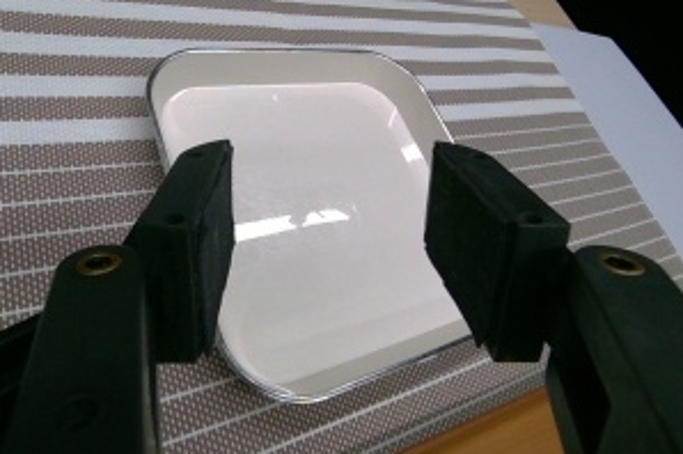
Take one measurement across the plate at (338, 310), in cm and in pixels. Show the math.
Actual size: about 15.2 cm
Edge pixels: (276, 49), (375, 376)
Apparent size = sqrt((375 - 276)^2 + (376 - 49)^2) = 342 px
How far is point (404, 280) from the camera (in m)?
0.219
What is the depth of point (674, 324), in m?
0.060
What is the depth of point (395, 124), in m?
0.269
